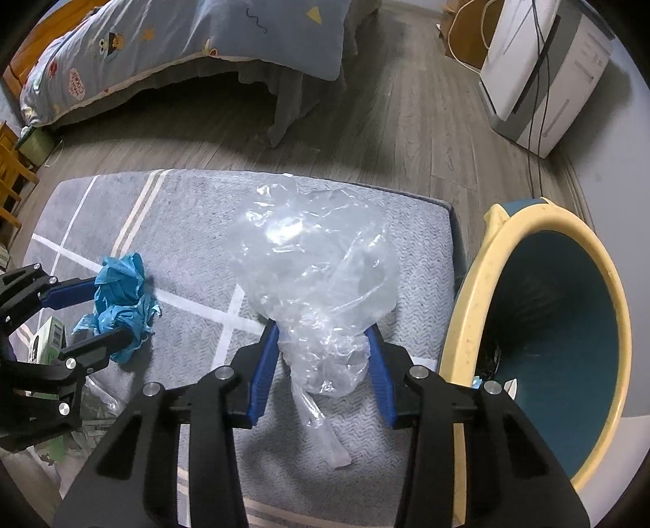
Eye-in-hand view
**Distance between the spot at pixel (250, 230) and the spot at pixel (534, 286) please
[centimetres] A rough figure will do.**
Around 28 cm

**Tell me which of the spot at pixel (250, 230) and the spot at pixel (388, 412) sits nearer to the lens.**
The spot at pixel (388, 412)

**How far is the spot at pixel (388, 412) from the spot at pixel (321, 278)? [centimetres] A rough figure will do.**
Around 6 cm

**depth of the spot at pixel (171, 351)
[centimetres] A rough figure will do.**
Around 13 cm

